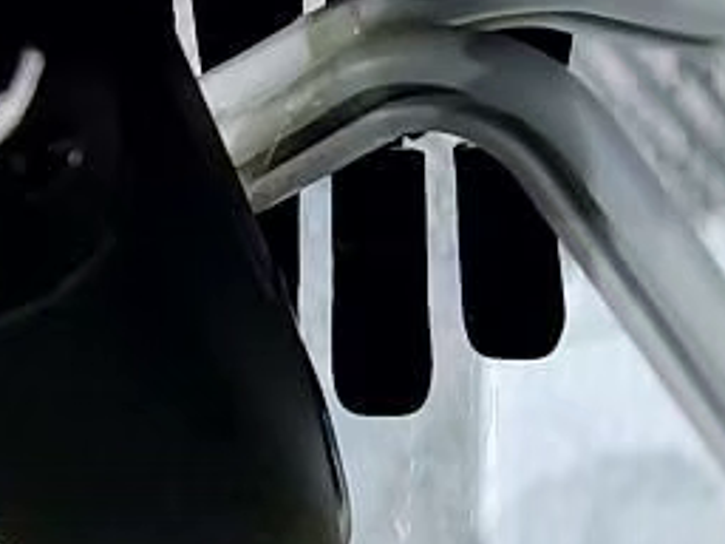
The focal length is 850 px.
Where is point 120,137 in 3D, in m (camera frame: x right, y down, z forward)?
(-0.018, -0.010, 0.061)

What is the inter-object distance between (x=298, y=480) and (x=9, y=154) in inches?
1.83

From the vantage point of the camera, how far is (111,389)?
6.8 centimetres

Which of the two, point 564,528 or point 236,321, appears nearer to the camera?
point 236,321

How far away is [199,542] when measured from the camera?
0.08 metres

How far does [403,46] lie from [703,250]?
0.06 metres

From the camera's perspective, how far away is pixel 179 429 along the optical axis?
0.07m

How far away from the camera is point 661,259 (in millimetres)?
113

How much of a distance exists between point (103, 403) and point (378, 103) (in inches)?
1.73

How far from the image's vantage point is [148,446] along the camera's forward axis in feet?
0.24

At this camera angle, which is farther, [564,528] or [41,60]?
[564,528]

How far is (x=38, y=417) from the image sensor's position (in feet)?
0.22

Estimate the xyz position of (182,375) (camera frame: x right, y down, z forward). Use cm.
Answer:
(-1.5, 0.9, 7.2)

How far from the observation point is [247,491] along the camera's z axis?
0.08 meters

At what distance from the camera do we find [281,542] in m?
0.09

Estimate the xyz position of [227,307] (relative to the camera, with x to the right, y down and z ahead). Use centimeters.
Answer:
(-1.2, 0.3, 7.3)

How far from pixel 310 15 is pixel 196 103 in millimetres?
24

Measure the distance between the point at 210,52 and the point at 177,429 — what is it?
4.5 cm

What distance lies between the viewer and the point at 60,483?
74 mm

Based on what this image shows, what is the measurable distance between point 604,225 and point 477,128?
0.02 meters
